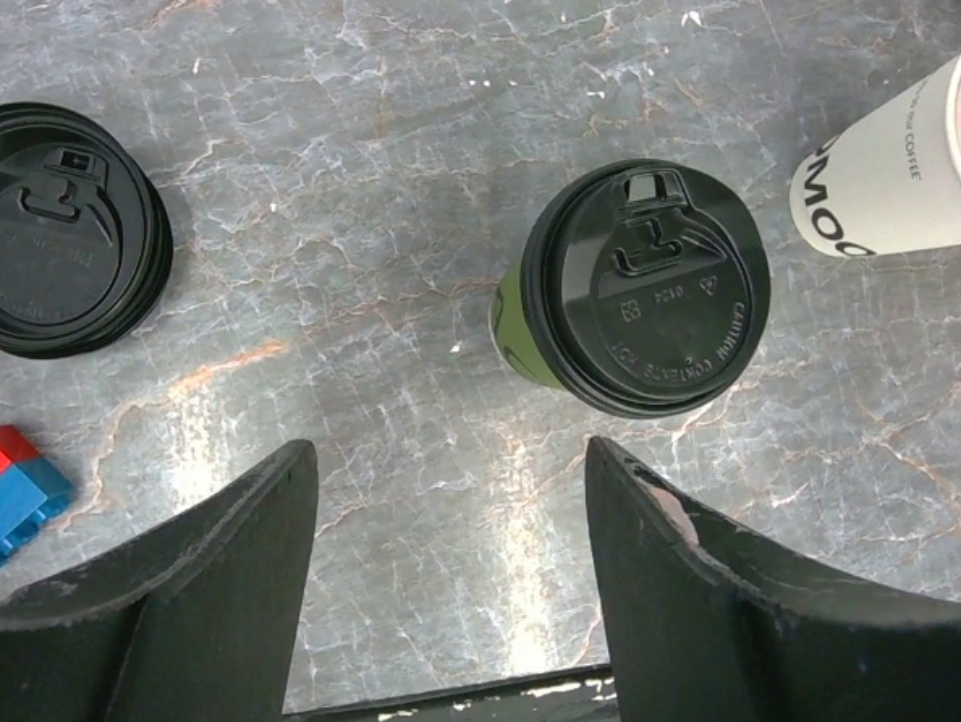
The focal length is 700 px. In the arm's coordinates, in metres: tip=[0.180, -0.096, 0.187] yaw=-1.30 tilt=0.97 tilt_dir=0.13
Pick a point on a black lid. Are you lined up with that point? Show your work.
Black lid: pixel (644, 258)
Where the gripper would land if it went straight down: (371, 437)
Offset right in the image ≈ 0.080 m
Offset up in the image ≈ 0.061 m
Image right, in the arm's axes = (cos(yaw), sin(yaw)) = (cos(-1.30), sin(-1.30)) = (0.267, -0.964)
Image up, in the arm's axes = (-sin(yaw), cos(yaw)) = (0.964, 0.267)
Move = offset right × image right + offset up × image up = 0.080 × (0.267, -0.964) + 0.061 × (0.964, 0.267) = (0.080, -0.061) m
New position = tip + move = (0.180, -0.096) + (0.080, -0.061) = (0.260, -0.157) m
Length of the move = √(0.080² + (-0.061)²) = 0.101 m
Lined up (within 0.02 m)? 0.101 ≥ 0.02, so no
